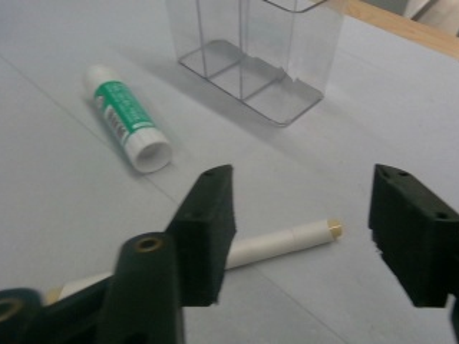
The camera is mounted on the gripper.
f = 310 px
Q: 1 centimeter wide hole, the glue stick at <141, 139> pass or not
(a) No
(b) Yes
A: (a) No
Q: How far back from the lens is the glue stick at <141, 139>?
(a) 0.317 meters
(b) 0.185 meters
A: (b) 0.185 meters
